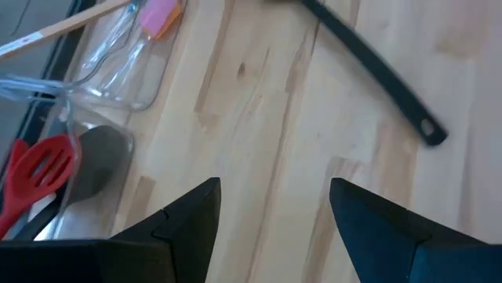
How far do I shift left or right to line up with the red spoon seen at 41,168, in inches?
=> left 10 inches
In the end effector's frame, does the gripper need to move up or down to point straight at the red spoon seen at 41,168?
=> down
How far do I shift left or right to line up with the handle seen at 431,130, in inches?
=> right 7 inches
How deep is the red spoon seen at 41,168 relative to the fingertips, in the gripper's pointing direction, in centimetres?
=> about 16 centimetres
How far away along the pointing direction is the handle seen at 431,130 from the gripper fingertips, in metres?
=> about 0.15 metres
